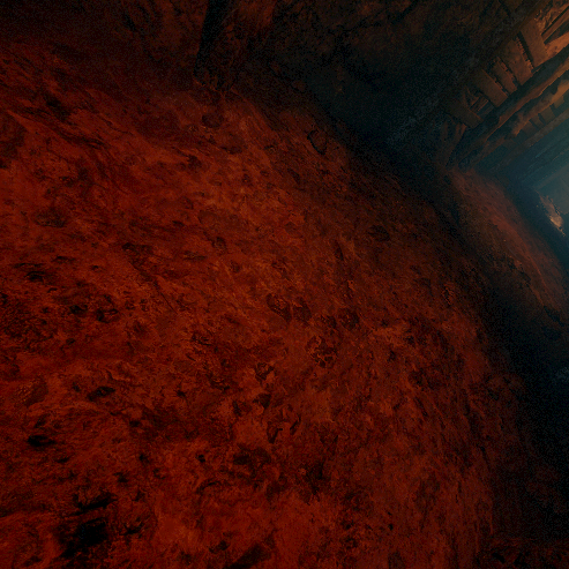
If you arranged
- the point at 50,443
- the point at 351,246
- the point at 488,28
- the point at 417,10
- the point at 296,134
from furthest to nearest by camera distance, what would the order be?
the point at 488,28 > the point at 417,10 > the point at 296,134 > the point at 351,246 > the point at 50,443

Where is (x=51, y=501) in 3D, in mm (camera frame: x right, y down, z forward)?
(-719, 678, 1204)

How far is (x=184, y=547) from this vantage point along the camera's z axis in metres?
1.32

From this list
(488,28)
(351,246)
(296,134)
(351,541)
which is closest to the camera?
(351,541)

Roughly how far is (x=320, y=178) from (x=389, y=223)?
937mm

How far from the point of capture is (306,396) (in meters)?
2.13

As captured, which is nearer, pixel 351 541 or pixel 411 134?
pixel 351 541

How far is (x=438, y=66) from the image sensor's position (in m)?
5.82

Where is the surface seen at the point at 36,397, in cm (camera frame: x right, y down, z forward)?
(-88, 41, 140)

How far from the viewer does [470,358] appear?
3345 millimetres

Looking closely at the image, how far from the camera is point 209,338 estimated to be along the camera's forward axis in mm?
1905

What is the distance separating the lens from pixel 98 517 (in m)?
1.26

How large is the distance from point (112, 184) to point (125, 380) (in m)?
1.17

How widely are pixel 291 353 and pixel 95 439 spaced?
1108 millimetres

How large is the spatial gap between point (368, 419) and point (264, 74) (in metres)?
3.67

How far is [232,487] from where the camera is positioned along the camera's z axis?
1.60m

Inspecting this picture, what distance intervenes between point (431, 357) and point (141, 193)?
254cm

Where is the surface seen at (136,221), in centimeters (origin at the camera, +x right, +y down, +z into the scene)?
(-83, -36, 220)

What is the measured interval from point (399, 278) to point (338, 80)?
2.88 m

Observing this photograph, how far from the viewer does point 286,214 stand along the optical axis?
2.99 meters

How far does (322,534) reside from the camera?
179cm

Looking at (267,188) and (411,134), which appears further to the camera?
(411,134)
